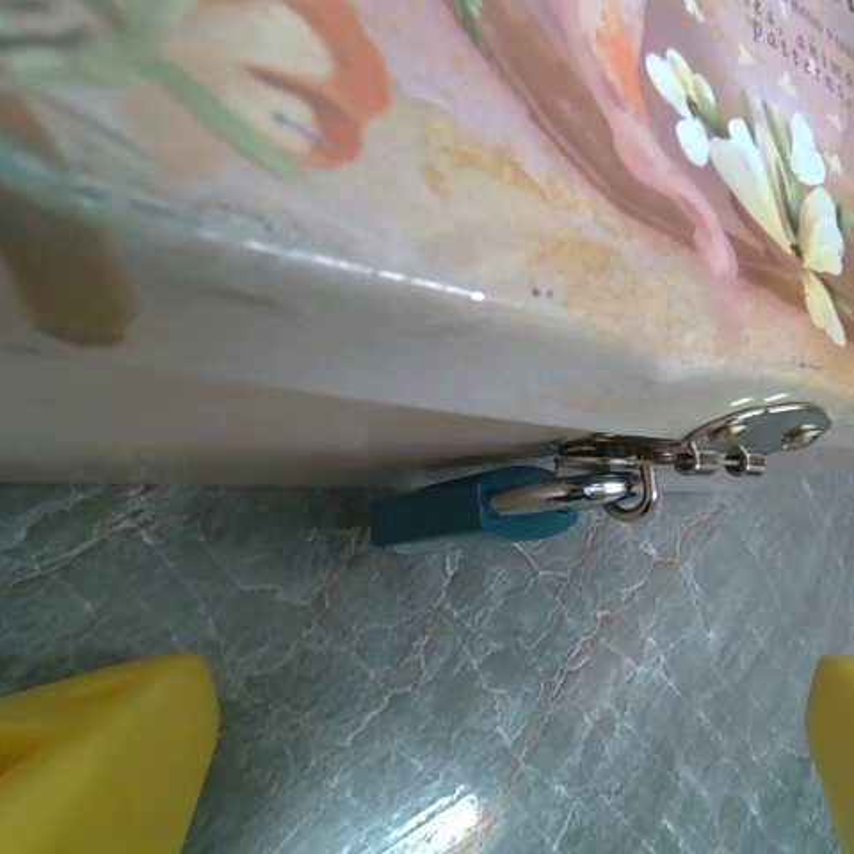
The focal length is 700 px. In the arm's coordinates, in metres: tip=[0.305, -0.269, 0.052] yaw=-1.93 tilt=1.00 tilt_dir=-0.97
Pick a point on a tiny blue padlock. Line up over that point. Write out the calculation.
Tiny blue padlock: at (456, 507)
Going straight down, the gripper lands at: (359, 680)
Offset right in the image ≈ -0.004 m
Offset up in the image ≈ 0.025 m
Image right, in the arm's axes = (cos(yaw), sin(yaw)) = (cos(-1.93), sin(-1.93)) = (-0.352, -0.936)
Image up, in the arm's axes = (-sin(yaw), cos(yaw)) = (0.936, -0.352)
Move = offset right × image right + offset up × image up = -0.004 × (-0.352, -0.936) + 0.025 × (0.936, -0.352) = (0.025, -0.005) m
Target = tip + move = (0.305, -0.269) + (0.025, -0.005) = (0.330, -0.274) m
Distance to move = √(0.025² + (-0.005)²) = 0.025 m
Lined up to begin with (within 0.02 m)? 0.025 ≥ 0.02, so no
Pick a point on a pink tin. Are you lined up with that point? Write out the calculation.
Pink tin: at (475, 265)
Going straight down, the gripper lands at: (359, 680)
Offset right in the image ≈ -0.041 m, after correcting for the viewing angle (in raw pixels, the point is right of the landing spot)
Offset up in the image ≈ 0.029 m
Image right, in the arm's axes = (cos(yaw), sin(yaw)) = (cos(-1.93), sin(-1.93)) = (-0.352, -0.936)
Image up, in the arm's axes = (-sin(yaw), cos(yaw)) = (0.936, -0.352)
Move = offset right × image right + offset up × image up = -0.041 × (-0.352, -0.936) + 0.029 × (0.936, -0.352) = (0.042, 0.028) m
Target = tip + move = (0.305, -0.269) + (0.042, 0.028) = (0.347, -0.241) m
Distance to move = √(0.042² + 0.028²) = 0.050 m
Lined up (within 0.02 m)? 0.050 ≥ 0.02, so no
